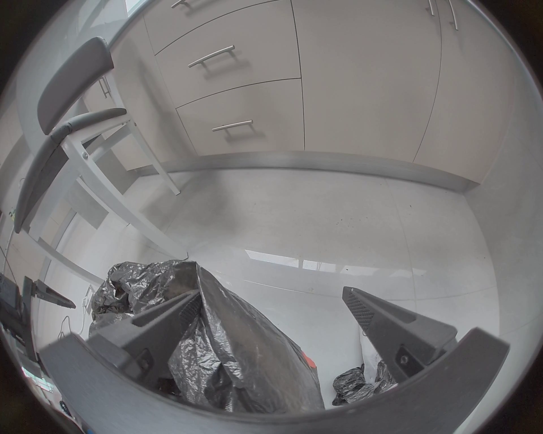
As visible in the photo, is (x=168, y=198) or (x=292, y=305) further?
(x=168, y=198)

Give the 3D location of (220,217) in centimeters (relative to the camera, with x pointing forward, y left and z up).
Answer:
(48.3, 17.1, -0.3)

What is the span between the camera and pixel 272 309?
11.62 inches

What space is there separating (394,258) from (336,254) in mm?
165

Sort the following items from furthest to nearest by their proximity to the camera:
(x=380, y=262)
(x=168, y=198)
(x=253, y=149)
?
(x=168, y=198) → (x=253, y=149) → (x=380, y=262)

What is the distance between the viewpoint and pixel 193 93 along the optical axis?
350 mm

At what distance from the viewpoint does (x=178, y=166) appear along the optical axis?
2.408ft

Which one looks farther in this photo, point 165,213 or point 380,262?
point 165,213

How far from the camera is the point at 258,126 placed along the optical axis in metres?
0.412

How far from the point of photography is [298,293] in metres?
0.307

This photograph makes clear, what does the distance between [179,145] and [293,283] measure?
69.1 cm

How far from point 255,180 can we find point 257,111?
26.0 centimetres

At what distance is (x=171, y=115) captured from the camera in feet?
1.400

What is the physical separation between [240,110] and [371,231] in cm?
52.6

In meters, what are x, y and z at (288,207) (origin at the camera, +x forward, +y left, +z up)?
(0.464, -0.059, 0.031)

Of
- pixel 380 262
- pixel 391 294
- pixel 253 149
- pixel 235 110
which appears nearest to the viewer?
pixel 391 294

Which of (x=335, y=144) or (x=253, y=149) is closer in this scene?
(x=335, y=144)

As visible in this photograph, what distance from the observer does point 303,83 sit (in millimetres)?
282

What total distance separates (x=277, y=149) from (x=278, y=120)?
0.101 metres

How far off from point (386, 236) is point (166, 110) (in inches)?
34.15

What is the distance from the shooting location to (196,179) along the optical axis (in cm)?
66.6

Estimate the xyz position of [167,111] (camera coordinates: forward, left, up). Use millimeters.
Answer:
(413, 394, 406)

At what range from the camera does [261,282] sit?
0.335m
